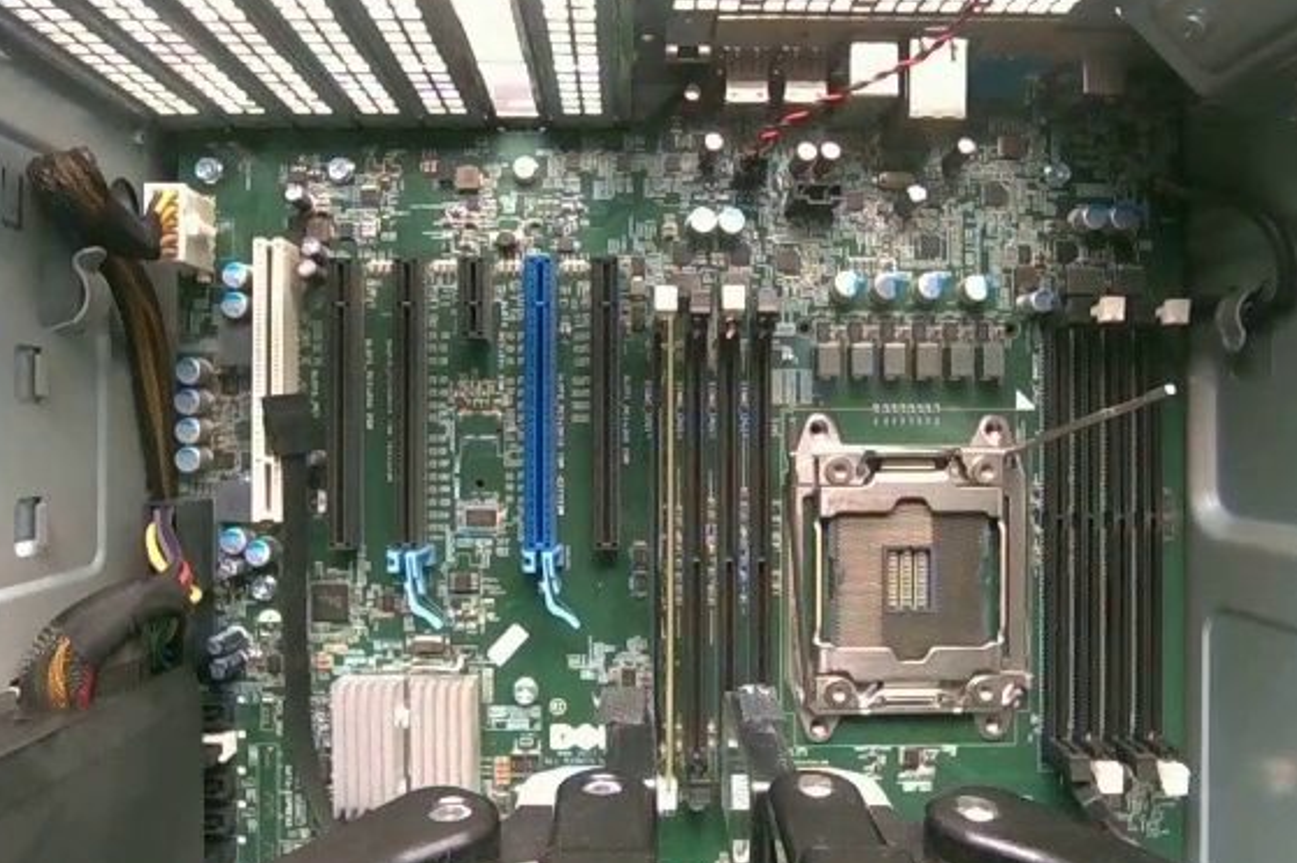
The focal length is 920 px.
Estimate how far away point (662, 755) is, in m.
0.286
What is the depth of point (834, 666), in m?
0.289
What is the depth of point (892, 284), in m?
0.288
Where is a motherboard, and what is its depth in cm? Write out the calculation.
Position in the image: (678, 400)
Edge pixels: (218, 568), (1180, 492)
Apparent span = sqrt((1180 - 218)^2 + (568 - 492)^2) = 965 px
Real span: about 30.9 cm
Depth = focal length * real span / apparent span = 920 * 30.9 / 965 = 29.5 cm
